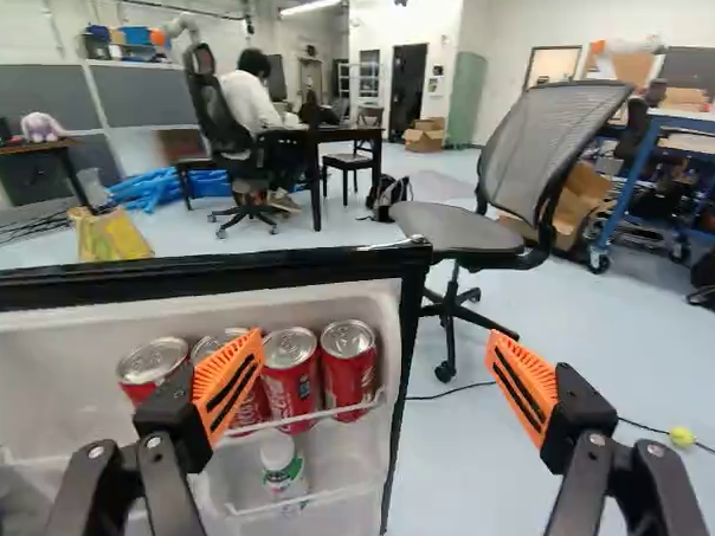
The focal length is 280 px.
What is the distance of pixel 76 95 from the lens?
2543 mm

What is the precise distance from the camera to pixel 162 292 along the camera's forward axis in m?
0.263

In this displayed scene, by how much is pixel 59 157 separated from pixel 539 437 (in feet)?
11.255

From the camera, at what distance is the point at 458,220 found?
3.725 ft

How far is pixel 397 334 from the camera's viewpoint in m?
0.270

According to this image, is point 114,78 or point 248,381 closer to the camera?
point 248,381

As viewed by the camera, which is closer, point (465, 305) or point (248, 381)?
point (248, 381)

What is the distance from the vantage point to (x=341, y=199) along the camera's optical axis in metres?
3.182

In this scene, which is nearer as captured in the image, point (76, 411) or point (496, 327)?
point (76, 411)

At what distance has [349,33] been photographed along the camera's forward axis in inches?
262.42

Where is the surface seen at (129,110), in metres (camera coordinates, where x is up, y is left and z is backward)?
(1.520, 2.196, -2.857)

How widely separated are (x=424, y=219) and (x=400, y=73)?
6.582 metres

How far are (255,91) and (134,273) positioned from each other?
2.204m

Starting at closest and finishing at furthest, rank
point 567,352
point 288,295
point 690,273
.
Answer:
point 288,295, point 567,352, point 690,273

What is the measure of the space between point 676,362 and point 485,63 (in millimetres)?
6589

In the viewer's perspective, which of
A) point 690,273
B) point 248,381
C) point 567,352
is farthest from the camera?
point 690,273

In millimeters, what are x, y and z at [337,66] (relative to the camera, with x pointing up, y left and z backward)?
(4995, 470, -7136)

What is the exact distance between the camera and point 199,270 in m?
0.261

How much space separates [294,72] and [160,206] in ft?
20.124

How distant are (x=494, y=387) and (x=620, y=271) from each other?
5.310 ft

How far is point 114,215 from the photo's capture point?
1803mm

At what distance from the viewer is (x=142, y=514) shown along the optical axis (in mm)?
325

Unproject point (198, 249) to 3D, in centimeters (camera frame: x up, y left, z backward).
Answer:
(13.3, 113.5, -210.4)
